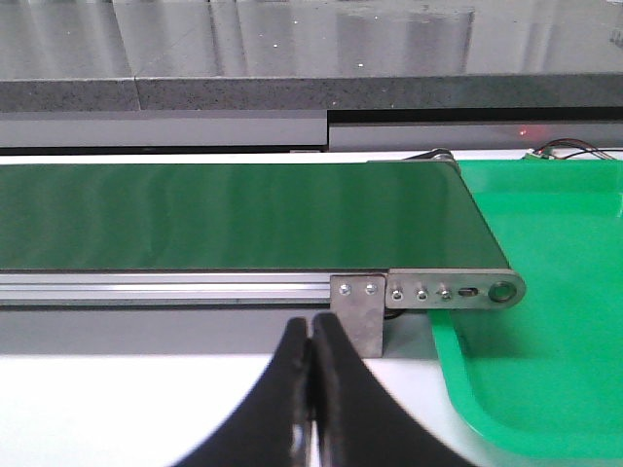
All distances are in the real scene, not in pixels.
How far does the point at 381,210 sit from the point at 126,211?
184 millimetres

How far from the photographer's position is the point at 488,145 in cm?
59.4

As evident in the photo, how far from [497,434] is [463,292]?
7.9 centimetres

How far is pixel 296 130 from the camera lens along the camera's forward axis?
0.586 meters

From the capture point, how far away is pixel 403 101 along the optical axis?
0.548m

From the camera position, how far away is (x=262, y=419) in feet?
0.237

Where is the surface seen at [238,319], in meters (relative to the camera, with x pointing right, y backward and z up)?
(-0.051, -0.351, -0.071)

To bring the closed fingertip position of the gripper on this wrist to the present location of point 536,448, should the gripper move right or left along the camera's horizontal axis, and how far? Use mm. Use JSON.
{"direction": "right", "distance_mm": 104}

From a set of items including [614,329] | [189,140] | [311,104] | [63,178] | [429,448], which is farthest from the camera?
[189,140]

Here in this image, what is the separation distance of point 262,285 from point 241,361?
62 millimetres

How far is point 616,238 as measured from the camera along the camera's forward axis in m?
0.424

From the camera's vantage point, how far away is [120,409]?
0.941ft

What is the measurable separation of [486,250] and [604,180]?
26.8 centimetres

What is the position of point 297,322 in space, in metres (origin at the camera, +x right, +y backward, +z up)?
(-0.003, -0.108, -0.023)

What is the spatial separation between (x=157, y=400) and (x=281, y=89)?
14.42 inches

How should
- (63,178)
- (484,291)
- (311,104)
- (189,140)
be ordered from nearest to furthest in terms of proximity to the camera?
1. (484,291)
2. (63,178)
3. (311,104)
4. (189,140)

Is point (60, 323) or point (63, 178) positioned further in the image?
point (63, 178)

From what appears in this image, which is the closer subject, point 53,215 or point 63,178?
point 53,215

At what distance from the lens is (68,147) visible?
0.596m

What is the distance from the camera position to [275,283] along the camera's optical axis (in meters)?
0.289

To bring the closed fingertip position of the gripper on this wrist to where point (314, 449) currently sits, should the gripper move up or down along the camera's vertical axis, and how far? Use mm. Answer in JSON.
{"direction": "down", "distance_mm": 36}

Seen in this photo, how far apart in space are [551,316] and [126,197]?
32.2 centimetres

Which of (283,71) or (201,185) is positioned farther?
(283,71)

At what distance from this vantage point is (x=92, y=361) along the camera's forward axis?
0.318m

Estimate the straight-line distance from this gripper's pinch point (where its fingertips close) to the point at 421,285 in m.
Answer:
0.177

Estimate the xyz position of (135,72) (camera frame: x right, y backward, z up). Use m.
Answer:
(-0.200, -0.560, 0.174)

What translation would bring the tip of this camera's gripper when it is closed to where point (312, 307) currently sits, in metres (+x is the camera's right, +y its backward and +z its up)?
(0.000, -0.210, -0.026)
